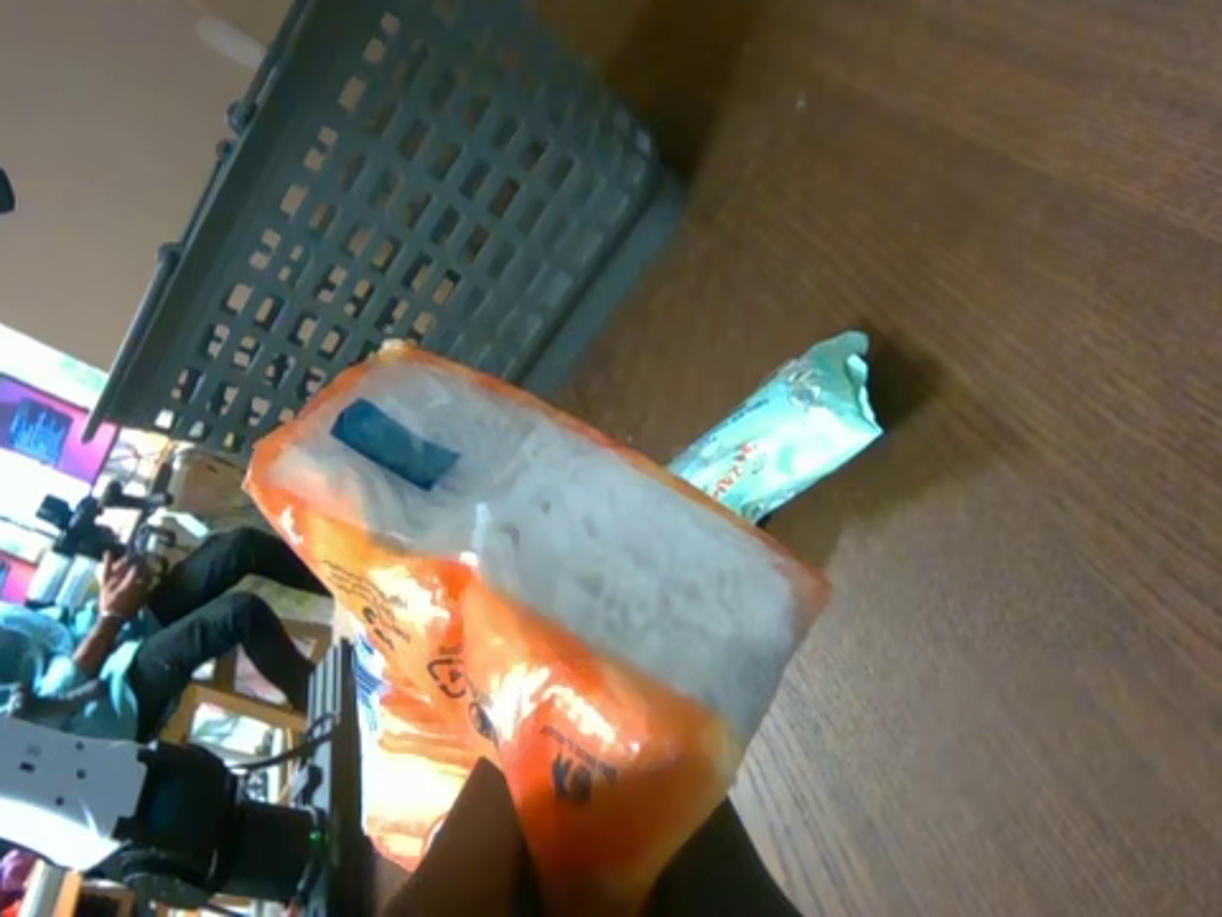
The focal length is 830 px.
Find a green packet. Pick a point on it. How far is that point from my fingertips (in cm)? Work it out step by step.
Where the fingertips would meet: at (578, 759), depth ≈ 9.5 cm
Green packet: at (800, 429), depth ≈ 35.3 cm
Forward = object depth − fingertip depth = 35.3 − 9.5 = 25.8 cm
Right of the fingertips ≈ 9.4 cm
Down from the fingertips ≈ -4.6 cm
Total distance = √(forward² + right² + down²) = √(25.8² + 9.4² + (-4.6)²) = 27.8 cm
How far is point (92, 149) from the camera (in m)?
1.618
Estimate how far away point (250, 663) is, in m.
1.869
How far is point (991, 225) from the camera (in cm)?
36.6
